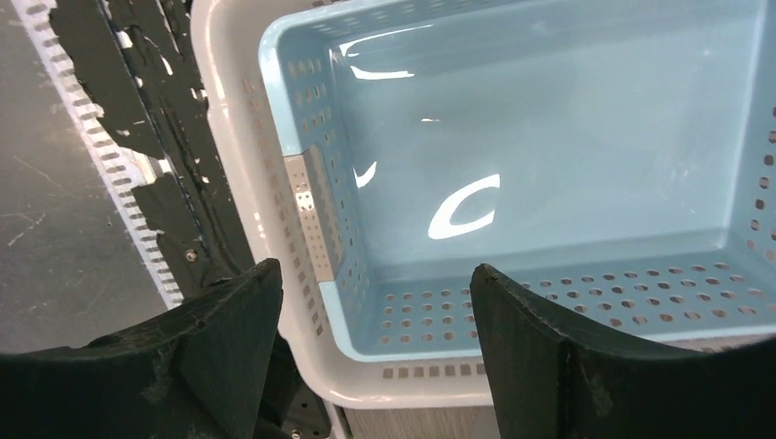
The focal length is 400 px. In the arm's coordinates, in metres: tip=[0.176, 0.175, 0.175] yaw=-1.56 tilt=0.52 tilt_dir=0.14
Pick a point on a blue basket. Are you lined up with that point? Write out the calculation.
Blue basket: at (549, 137)
Going straight down, the gripper lands at: (395, 171)
Error right in the image ≈ 0.110 m
Error up in the image ≈ 0.028 m
Image right, in the arm's axes = (cos(yaw), sin(yaw)) = (cos(-1.56), sin(-1.56)) = (0.011, -1.000)
Image up, in the arm's axes = (-sin(yaw), cos(yaw)) = (1.000, 0.011)
Move = error right · image right + error up · image up = 0.110 · (0.011, -1.000) + 0.028 · (1.000, 0.011) = (0.029, -0.110) m
Target = tip + move = (0.176, 0.175) + (0.029, -0.110) = (0.205, 0.065) m
Distance to move = √(0.029² + (-0.110)²) = 0.114 m
Lined up (within 0.02 m)? 0.114 ≥ 0.02, so no
